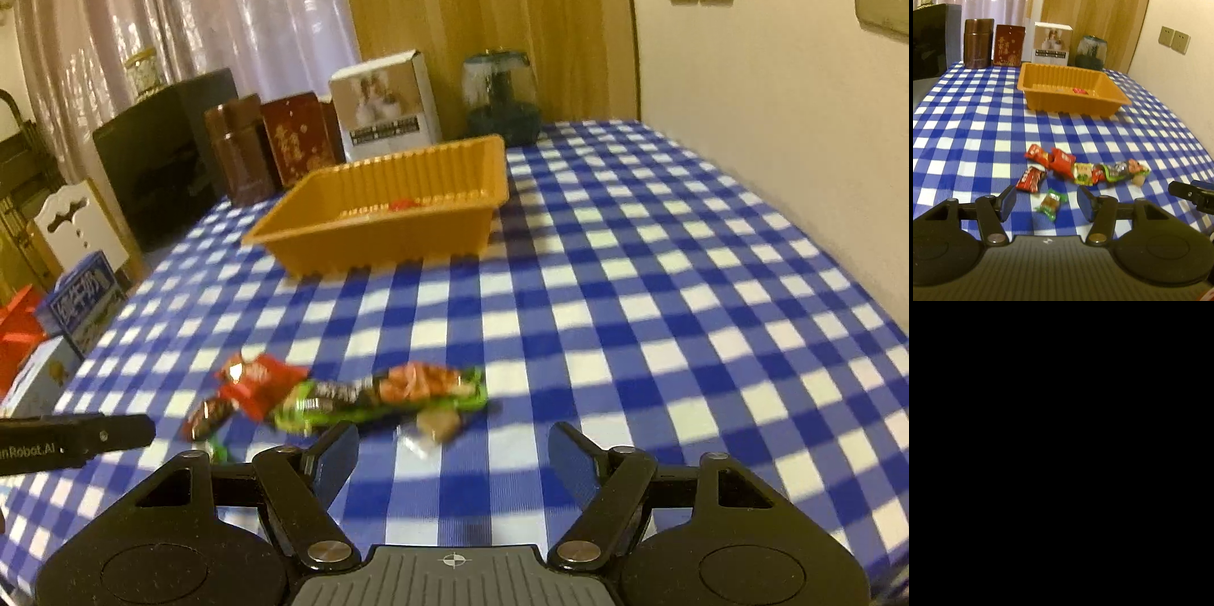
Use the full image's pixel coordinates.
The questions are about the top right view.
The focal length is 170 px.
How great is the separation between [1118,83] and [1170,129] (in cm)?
31.7

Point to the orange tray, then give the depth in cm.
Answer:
(1100,102), 39.1 cm

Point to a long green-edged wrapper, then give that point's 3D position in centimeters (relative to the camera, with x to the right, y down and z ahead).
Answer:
[1124,172], at (9.9, 3.6, 26.8)

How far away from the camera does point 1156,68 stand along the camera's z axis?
2.156 feet

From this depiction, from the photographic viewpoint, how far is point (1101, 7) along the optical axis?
55.7 cm

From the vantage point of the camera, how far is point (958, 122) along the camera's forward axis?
1.005ft

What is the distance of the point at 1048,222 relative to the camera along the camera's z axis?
0.697ft

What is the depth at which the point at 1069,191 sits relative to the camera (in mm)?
257

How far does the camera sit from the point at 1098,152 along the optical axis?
0.337 meters

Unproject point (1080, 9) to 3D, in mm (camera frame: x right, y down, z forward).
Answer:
(90, -599, 555)

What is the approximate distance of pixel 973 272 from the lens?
38mm

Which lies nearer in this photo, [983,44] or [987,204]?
[987,204]

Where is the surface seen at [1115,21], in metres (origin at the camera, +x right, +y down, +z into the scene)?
(0.266, -0.602, 0.622)

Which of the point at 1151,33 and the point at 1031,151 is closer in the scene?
the point at 1031,151

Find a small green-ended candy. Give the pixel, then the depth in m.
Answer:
(1051, 204), 0.219 m

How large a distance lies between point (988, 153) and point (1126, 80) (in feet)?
2.444

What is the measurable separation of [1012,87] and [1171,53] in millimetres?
667

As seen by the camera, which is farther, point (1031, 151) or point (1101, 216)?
point (1031, 151)

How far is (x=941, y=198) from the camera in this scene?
18.8 cm

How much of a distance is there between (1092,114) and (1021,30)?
0.403 m
